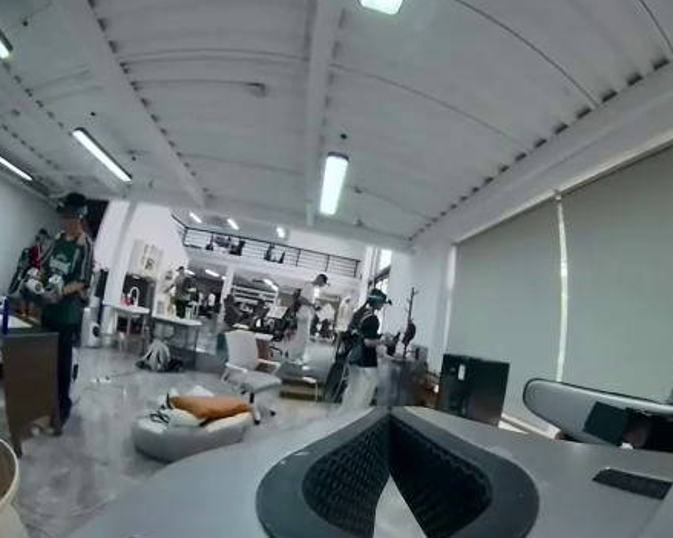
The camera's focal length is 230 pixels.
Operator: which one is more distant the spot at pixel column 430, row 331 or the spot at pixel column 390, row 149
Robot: The spot at pixel column 430, row 331.
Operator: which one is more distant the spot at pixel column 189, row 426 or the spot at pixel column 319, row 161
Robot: The spot at pixel column 319, row 161.
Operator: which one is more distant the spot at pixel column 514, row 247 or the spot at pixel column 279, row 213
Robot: The spot at pixel column 279, row 213.
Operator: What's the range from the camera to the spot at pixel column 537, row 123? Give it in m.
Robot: 1.26 metres.
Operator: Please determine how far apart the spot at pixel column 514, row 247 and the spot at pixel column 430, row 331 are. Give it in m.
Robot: 1.64 metres.
